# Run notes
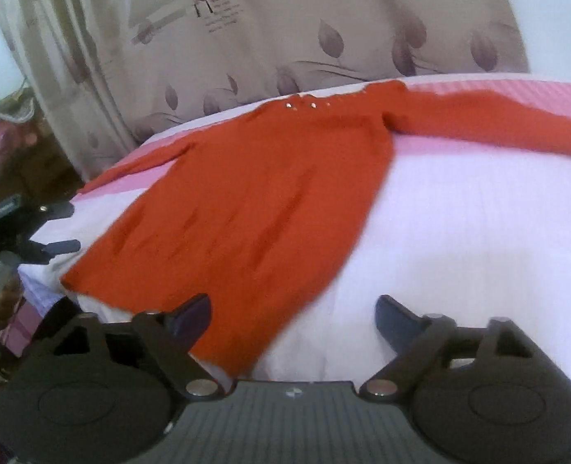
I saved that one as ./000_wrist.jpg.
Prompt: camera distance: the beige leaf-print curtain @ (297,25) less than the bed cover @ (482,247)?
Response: Nope.

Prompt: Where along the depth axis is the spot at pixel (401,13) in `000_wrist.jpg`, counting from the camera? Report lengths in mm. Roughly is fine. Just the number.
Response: 459

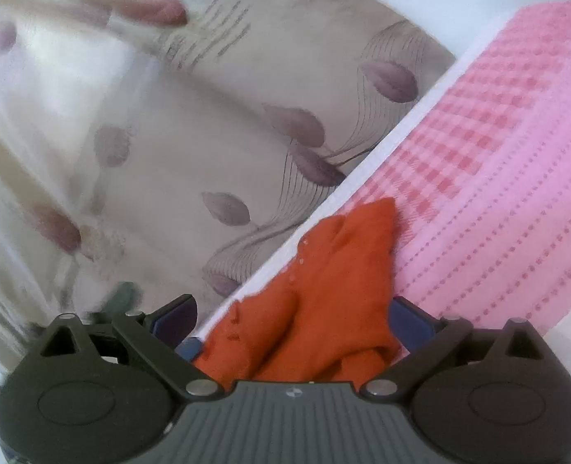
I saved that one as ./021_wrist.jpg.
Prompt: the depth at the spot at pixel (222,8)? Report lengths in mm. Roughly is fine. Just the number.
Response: 335

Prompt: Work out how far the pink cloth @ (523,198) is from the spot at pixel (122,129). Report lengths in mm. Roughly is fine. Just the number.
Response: 537

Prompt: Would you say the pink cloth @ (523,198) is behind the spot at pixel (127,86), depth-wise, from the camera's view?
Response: Nope.

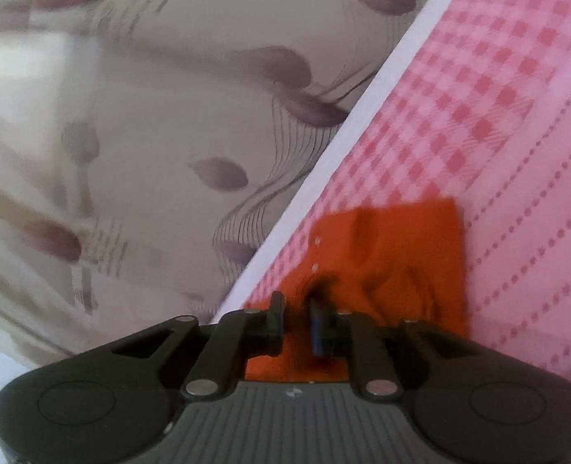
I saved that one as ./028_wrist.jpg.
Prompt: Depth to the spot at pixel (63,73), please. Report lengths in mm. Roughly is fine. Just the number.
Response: 315

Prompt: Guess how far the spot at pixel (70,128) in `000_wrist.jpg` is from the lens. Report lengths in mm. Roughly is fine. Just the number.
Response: 1034

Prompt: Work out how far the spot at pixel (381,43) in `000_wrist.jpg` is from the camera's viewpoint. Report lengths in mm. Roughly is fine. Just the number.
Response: 533

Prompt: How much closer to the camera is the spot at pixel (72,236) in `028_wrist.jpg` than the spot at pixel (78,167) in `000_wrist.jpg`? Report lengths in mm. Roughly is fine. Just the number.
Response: 626

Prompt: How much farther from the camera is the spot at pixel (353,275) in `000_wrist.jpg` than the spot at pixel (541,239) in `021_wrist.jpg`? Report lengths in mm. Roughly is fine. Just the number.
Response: 73

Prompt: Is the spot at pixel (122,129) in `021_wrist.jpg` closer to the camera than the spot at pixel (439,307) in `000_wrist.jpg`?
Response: Nope.

